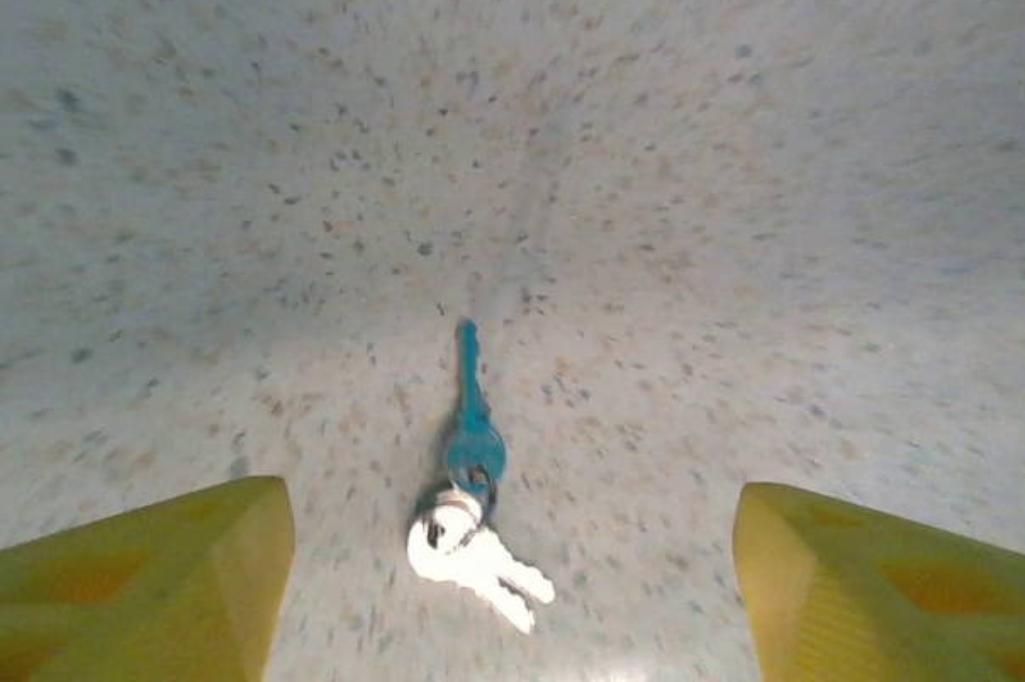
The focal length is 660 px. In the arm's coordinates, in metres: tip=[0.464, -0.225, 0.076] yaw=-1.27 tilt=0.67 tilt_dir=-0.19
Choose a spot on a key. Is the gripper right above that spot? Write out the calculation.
Key: at (455, 547)
Where the gripper would land: (416, 449)
Offset right in the picture ~ 0.009 m
Offset up in the picture ~ -0.023 m
Picture right, in the arm's axes = (cos(yaw), sin(yaw)) = (cos(-1.27), sin(-1.27)) = (0.296, -0.955)
Picture up, in the arm's axes = (-sin(yaw), cos(yaw)) = (0.955, 0.296)
Move = offset right * picture right + offset up * picture up = 0.009 * (0.296, -0.955) + (-0.023) * (0.955, 0.296) = (-0.019, -0.015) m
Target = tip + move = (0.464, -0.225) + (-0.019, -0.015) = (0.445, -0.240) m
Length of the move = sqrt((-0.019)**2 + (-0.015)**2) = 0.024 m
Lined up (within 0.02 m)? 0.024 >= 0.02, so no
